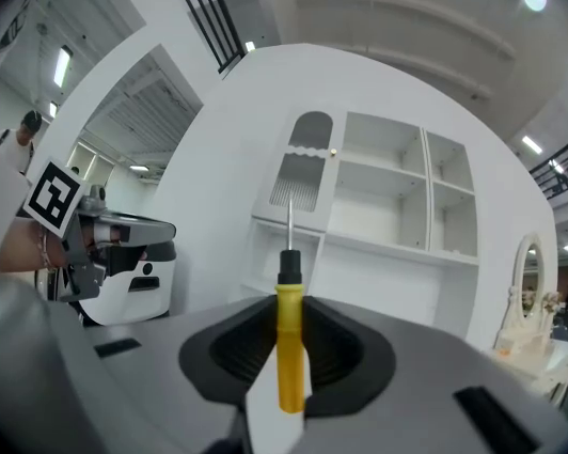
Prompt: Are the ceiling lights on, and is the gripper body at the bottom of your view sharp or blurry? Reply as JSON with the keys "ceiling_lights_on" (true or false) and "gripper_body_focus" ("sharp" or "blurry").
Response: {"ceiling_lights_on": true, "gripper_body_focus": "blurry"}

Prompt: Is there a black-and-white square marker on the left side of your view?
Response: Yes, there is.

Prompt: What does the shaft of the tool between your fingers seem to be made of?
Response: The shaft seems to be made of metal.

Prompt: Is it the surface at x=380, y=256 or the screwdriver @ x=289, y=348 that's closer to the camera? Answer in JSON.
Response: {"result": "screwdriver @ x=289, y=348"}

